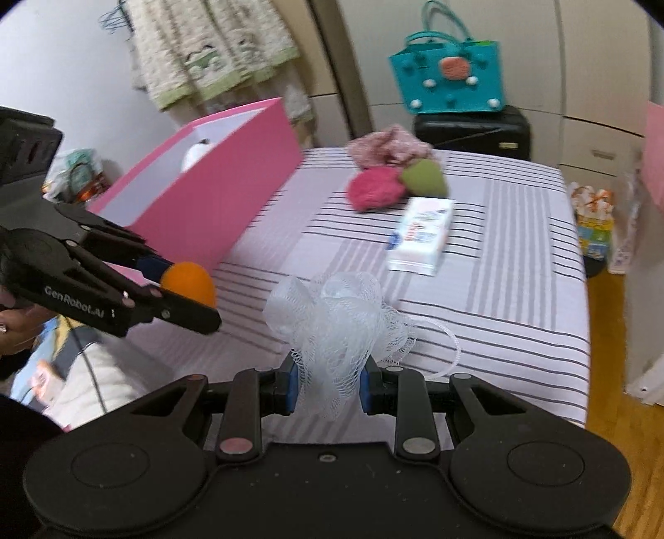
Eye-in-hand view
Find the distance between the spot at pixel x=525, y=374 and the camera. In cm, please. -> Roughly 16.6 centimeters from the viewpoint.
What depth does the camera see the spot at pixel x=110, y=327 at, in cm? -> 12.3 centimeters, roughly.
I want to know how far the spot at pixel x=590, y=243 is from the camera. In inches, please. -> It's about 31.9 inches away.
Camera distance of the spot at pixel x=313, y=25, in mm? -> Close to 877 millimeters.
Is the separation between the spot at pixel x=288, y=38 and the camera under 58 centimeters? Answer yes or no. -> No
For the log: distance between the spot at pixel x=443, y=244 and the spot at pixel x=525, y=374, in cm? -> Close to 12.9 centimeters.
